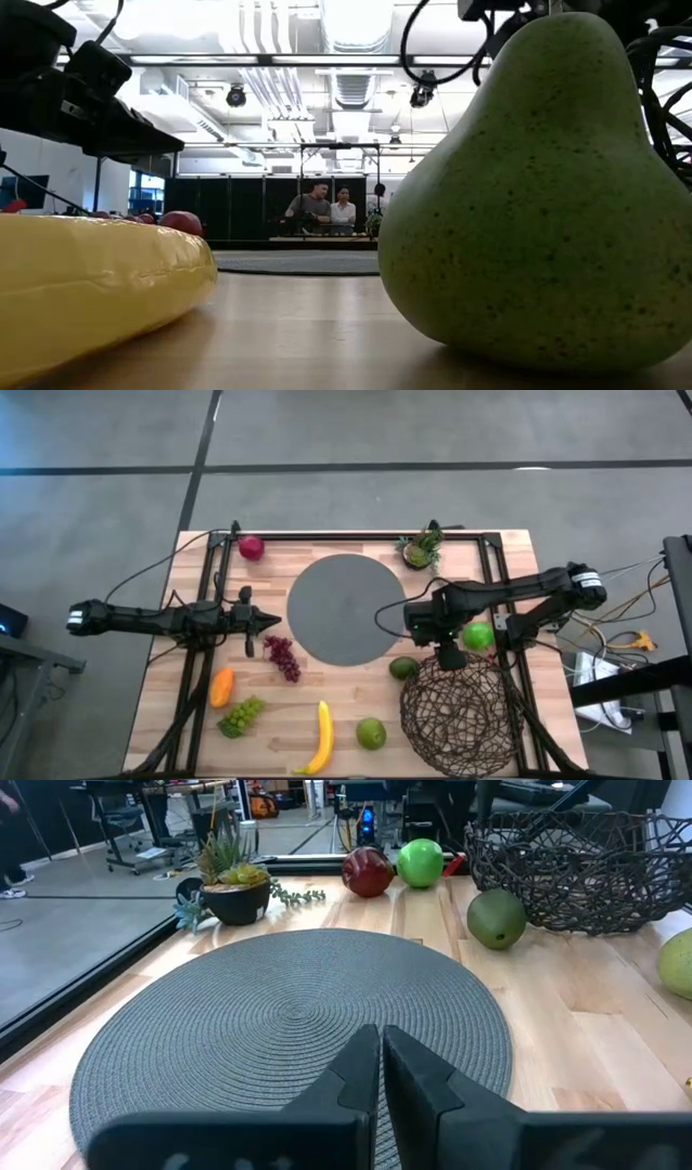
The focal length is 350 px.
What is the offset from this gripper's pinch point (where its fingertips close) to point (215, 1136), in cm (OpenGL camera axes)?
(-2.3, 0.3, 7.5)

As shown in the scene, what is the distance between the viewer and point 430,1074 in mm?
71

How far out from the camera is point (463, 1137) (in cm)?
4.9

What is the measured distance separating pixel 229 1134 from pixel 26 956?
264.4 centimetres

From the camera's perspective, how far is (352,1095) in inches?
2.46

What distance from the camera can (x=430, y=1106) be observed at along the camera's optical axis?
2.39 inches

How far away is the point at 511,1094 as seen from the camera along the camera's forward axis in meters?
0.240

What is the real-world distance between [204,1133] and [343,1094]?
0.104 ft

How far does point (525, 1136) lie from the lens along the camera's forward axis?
0.035 m

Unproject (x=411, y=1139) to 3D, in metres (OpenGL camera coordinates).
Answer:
(0.013, -0.034, -0.074)

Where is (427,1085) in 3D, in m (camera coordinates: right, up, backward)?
(0.015, -0.021, -0.067)

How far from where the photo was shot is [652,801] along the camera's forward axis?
24.19 inches

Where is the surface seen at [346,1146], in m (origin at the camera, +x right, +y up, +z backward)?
(0.000, -0.017, -0.035)

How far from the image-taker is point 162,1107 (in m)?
0.238

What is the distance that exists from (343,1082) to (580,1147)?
0.042 meters

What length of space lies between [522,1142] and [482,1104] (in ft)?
0.083

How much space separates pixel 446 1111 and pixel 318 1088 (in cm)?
2.3

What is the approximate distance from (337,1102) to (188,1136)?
0.096ft

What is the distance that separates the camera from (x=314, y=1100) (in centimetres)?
6.2
